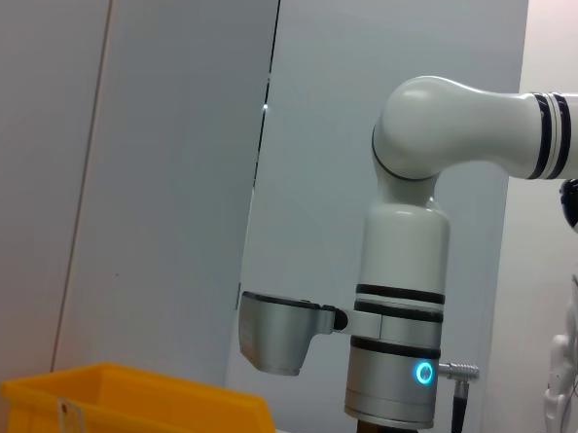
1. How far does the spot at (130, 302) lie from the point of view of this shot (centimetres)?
Approximately 69.0 cm.
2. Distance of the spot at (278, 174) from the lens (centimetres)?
Approximately 97.7 cm.
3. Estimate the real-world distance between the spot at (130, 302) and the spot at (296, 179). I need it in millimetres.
Approximately 379 mm.
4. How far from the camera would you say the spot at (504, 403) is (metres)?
Approximately 2.445 m.
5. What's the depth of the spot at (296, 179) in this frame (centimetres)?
Approximately 97.1 cm.
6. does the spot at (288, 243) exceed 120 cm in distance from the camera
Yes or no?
No.
